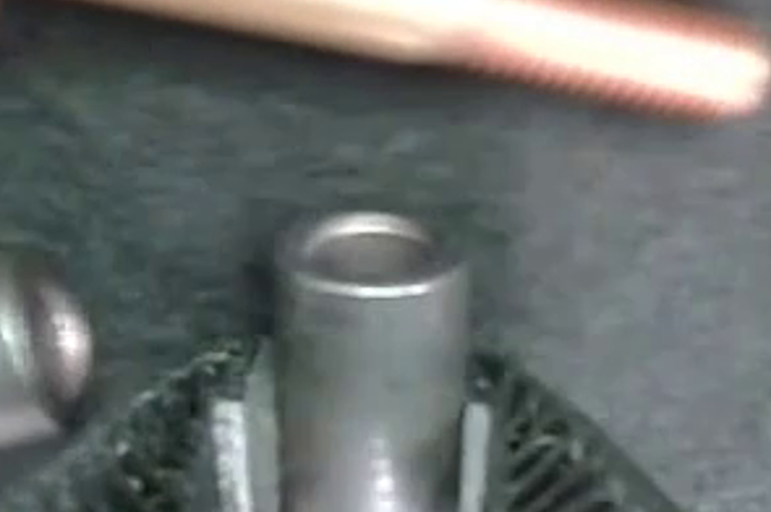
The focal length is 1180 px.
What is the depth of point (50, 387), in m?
0.129
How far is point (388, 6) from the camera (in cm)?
11.7
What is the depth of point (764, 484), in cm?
13.7
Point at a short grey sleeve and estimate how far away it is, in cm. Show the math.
Location: (367, 301)
Opposite edges: (278, 410), (463, 410)
Apparent span = 463 - 278 = 185 px
True span ≈ 1.9 cm
Distance = focal length * true span / apparent span = 1180 * 1.9 / 185 = 12.1 cm
